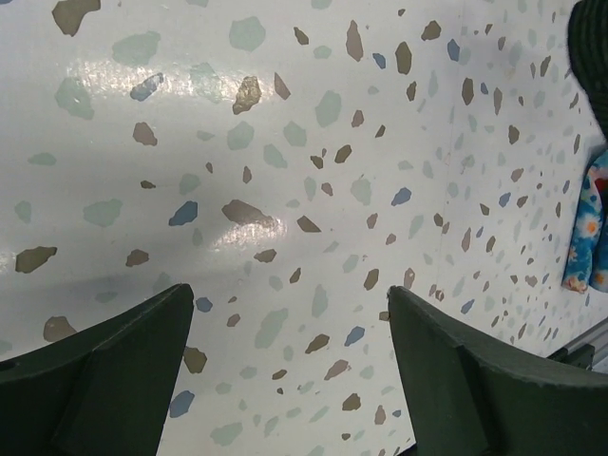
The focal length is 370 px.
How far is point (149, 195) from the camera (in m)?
0.166
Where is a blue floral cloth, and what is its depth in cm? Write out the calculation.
Pixel: (587, 254)
Endpoints: (585, 176), (585, 291)
Size in the image = 291 - 176 = 115 px
Real size ~ 13.5 cm
Distance from the camera = focal length * real size / size in the image = 370 * 13.5 / 115 = 43.4 cm
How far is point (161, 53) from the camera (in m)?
0.157
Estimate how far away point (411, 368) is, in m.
0.114
